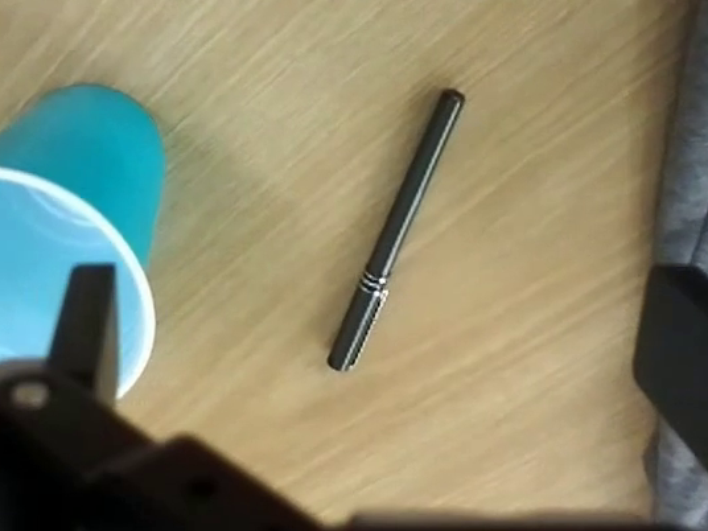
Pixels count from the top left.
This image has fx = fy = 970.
camera to the point at 8,390 distance pls
Give it in inches. -> 4.4 in.
Estimate the distance that separates the point at 333,165 and the point at 218,243. Give it in inches. -> 2.4 in.
From the camera, how far is the point at 79,24? Give it in inches. -> 14.2 in.
Verify: the point at 573,437 has smaller depth from the camera than the point at 333,165. Write 1 for yes and 0 for no. -> 0
Camera-to-point at 218,243 range? Give it in inches. -> 16.1 in.
I'd like the distance from the camera to the point at 318,53. Give it in inches. -> 14.5 in.
